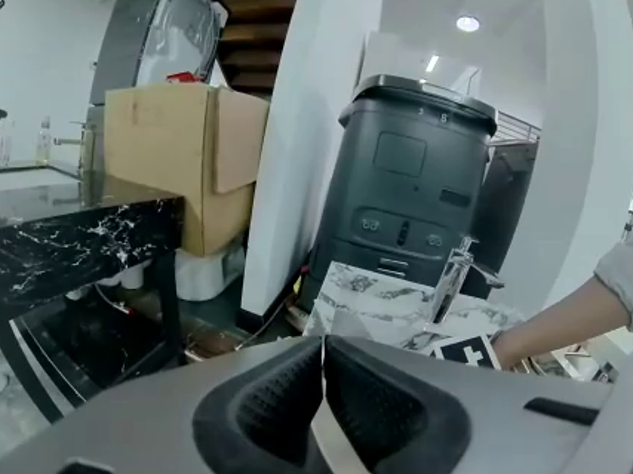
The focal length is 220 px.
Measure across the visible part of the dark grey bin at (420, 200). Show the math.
Real size: about 55.0 cm
Edges: (327, 190), (471, 228)
Apparent size = sqrt((471 - 327)^2 + (228 - 190)^2) = 149 px
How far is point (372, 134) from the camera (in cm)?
71.6
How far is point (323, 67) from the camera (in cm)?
77.2
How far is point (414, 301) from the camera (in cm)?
43.6
